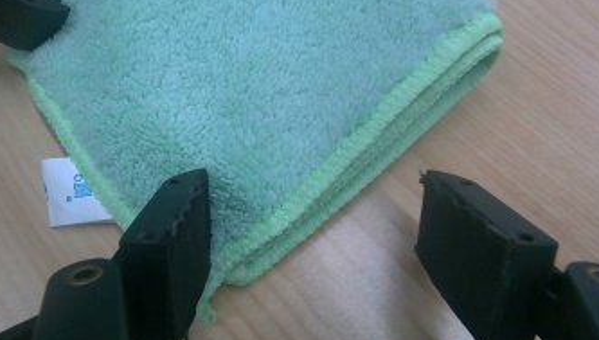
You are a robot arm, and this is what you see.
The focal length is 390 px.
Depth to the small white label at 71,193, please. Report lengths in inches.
In camera coordinates, the small white label at 71,193 has a depth of 3.8 in.
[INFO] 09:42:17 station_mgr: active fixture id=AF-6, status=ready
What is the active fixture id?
AF-6
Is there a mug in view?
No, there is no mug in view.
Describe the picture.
A folded, soft blue-green cloth with a bright green stitched edge and a small white tag lies on a light wood-grain surface, with dark gripper jaws in the foreground.
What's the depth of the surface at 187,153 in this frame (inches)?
The surface at 187,153 has a depth from the camera of 3.7 in.
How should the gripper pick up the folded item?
Close the jaws gently over a folded edge and lift slowly so the layers stay together.
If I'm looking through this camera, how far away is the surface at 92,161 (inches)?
The range from the camera to the surface at 92,161 is 3.9 in.
